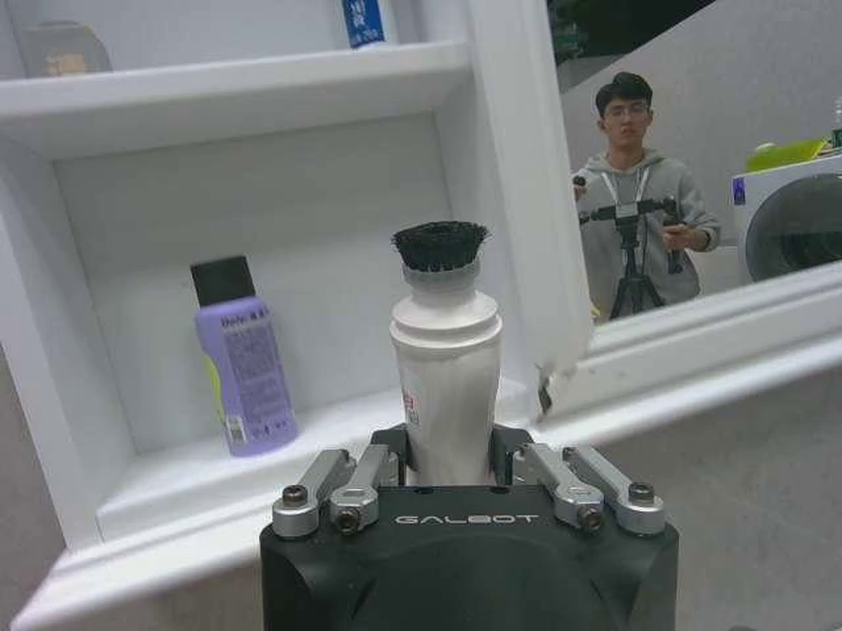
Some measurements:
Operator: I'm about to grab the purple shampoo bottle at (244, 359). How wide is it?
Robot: 3.8 cm
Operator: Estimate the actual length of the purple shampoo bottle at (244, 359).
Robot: 12.0 cm
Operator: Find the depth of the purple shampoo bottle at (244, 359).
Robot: 30.4 cm
